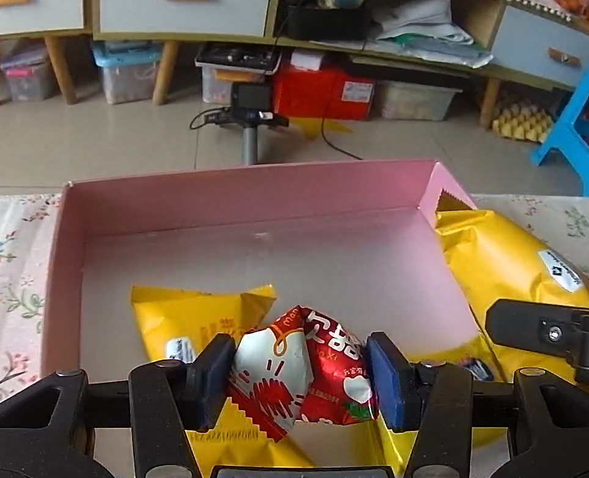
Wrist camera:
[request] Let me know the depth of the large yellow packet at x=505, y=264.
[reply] 16.8 centimetres.
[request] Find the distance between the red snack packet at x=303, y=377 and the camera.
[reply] 13.2 centimetres.
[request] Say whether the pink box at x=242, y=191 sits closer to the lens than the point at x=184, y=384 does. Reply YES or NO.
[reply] NO.
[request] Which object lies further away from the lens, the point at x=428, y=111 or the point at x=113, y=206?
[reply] The point at x=428, y=111.
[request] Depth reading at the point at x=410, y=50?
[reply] 95.0 centimetres.
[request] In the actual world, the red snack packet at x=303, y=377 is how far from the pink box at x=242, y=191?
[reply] 17.1 centimetres.
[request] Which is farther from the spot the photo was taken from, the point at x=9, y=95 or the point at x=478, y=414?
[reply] The point at x=9, y=95.
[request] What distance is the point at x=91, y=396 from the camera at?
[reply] 9.0 centimetres.
